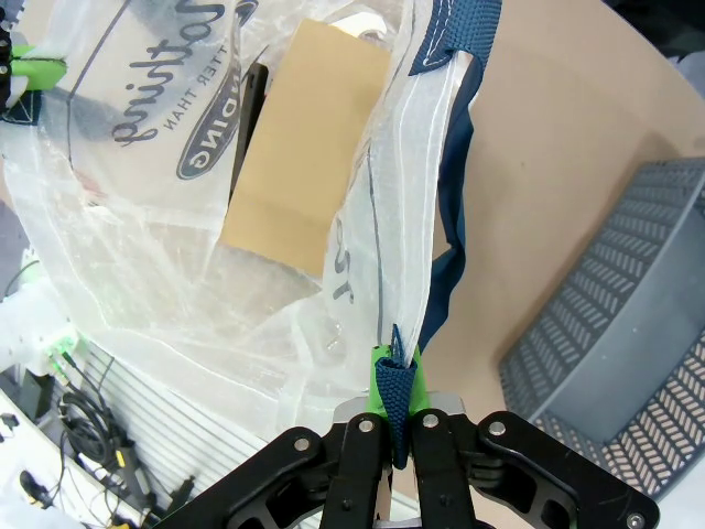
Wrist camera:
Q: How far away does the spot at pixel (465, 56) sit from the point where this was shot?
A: 0.10 m
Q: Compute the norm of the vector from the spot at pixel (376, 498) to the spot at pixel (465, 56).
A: 0.11 m
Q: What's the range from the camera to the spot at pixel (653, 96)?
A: 0.29 m
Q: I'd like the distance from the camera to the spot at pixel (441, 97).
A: 0.10 m
